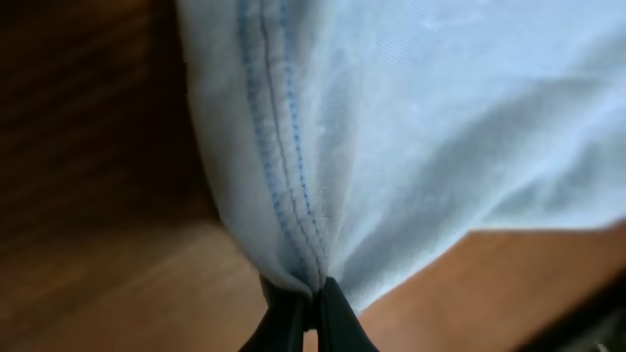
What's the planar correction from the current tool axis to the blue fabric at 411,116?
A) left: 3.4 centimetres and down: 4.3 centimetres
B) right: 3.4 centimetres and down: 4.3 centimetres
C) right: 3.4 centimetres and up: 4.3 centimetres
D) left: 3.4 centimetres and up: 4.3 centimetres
C

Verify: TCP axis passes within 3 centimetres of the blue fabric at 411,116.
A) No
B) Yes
A

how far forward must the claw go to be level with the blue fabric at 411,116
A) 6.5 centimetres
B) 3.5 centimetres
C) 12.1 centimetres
B

